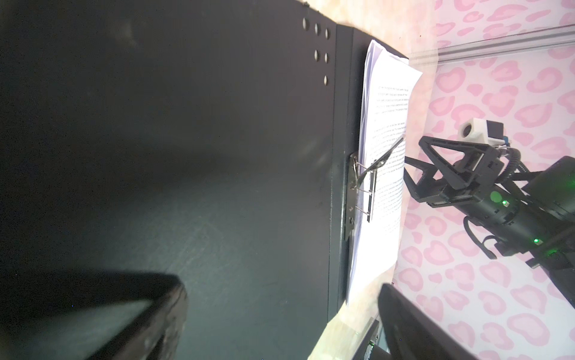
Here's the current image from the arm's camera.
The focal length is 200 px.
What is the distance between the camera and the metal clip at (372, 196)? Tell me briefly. Along the camera's viewing axis, the metal clip at (372, 196) is 26.9 cm out.
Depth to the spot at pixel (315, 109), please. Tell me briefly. Along the camera's viewing axis, the spot at pixel (315, 109) is 15.4 cm out.
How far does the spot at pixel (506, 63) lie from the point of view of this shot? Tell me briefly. Looking through the camera, the spot at pixel (506, 63) is about 56.2 cm away.
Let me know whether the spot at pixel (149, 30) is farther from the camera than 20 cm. Nope.
